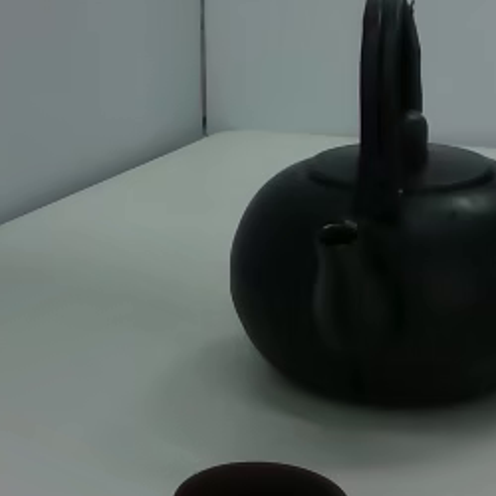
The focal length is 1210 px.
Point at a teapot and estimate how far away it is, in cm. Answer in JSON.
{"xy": [405, 266], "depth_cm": 43.2}
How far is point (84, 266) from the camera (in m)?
0.661
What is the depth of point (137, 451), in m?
0.445
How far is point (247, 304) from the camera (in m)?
0.484
